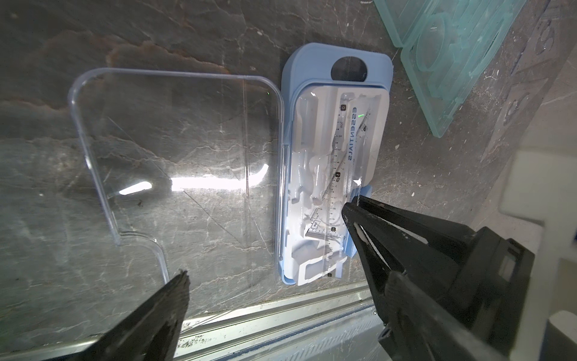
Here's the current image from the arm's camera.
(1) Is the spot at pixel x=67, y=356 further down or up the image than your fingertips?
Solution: down
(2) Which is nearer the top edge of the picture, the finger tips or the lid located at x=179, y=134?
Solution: the lid located at x=179, y=134
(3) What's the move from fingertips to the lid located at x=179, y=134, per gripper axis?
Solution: left 6.3 cm, up 5.4 cm, forward 5.1 cm
